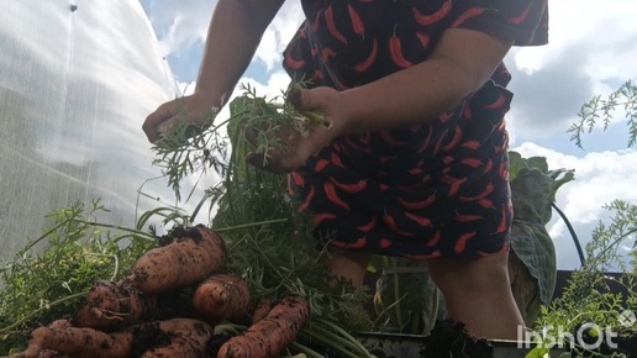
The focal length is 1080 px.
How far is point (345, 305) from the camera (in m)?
1.311
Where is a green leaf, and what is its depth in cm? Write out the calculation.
Position in the image: (536, 220)
Edge pixels: (535, 158), (543, 303)
Apparent size = √((543 - 535)² + (303 - 158)²) = 145 px
Real size ≈ 30.9 cm
Depth = focal length × real size / apparent size = 1080 × 30.9 / 145 = 230.2 cm
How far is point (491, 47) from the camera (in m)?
1.388
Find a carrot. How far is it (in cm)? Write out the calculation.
Position in the image: (179, 262)
Edge pixels: (124, 283), (224, 242)
Apparent size = √((224 - 124)² + (283 - 242)²) = 108 px
Real size ≈ 11.7 cm
Depth = focal length × real size / apparent size = 1080 × 11.7 / 108 = 117.0 cm
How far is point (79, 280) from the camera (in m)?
1.243
